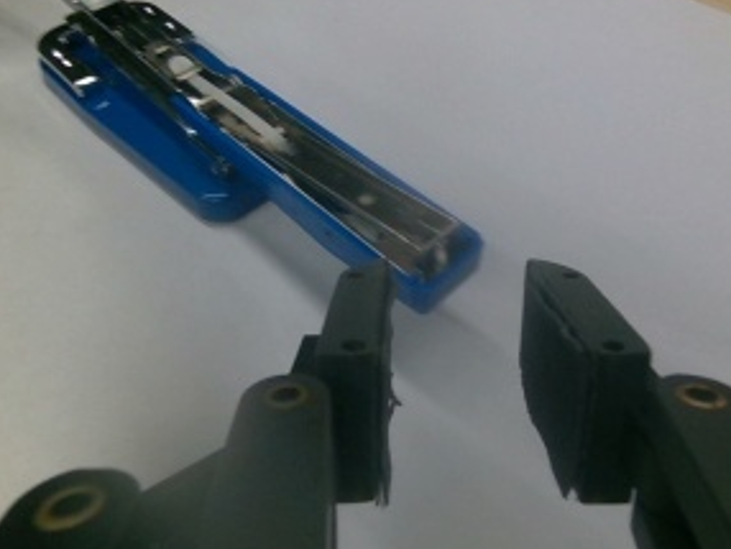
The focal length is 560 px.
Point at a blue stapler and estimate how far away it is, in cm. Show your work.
Pixel: (218, 139)
Edge pixels: (194, 210), (275, 95)
Size in pixels = √((275 − 194)² + (210 − 95)²) = 141 px
Actual size ≈ 4.7 cm
Distance = focal length × actual size / size in pixels = 560 × 4.7 / 141 = 18.7 cm
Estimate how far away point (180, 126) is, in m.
0.192
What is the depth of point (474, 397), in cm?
15.4
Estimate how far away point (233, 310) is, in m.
0.169
